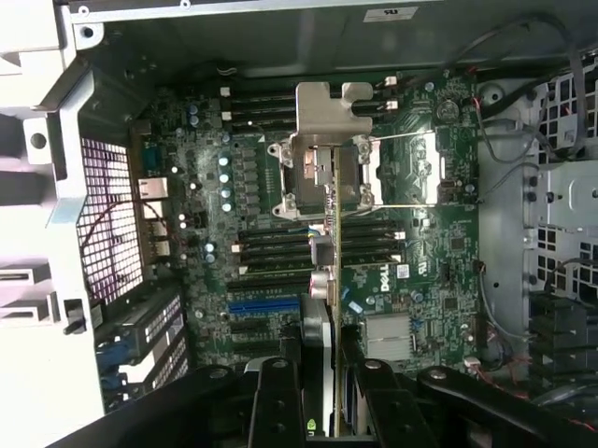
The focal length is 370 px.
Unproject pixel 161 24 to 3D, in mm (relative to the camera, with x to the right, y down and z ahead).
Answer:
(-73, -108, 193)

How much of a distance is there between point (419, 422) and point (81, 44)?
0.711 ft

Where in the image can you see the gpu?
[333,280]

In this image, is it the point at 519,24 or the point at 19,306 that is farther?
the point at 19,306

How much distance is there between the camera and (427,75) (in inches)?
12.05

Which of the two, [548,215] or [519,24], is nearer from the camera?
[519,24]

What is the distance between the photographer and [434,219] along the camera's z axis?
34.7 cm

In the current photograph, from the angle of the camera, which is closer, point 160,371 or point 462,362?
point 160,371

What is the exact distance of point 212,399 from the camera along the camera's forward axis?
0.09 meters

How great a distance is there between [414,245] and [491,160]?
0.11 meters

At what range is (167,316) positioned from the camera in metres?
0.30

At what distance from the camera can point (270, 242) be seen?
342 mm

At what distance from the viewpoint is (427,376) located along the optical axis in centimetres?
10.3

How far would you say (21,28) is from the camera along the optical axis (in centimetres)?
17.8

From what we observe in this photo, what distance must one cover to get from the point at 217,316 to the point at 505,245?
29.3cm

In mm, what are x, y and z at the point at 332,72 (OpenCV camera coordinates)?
(30, -139, 327)

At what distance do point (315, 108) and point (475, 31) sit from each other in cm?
19.5

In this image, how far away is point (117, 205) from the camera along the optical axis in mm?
275
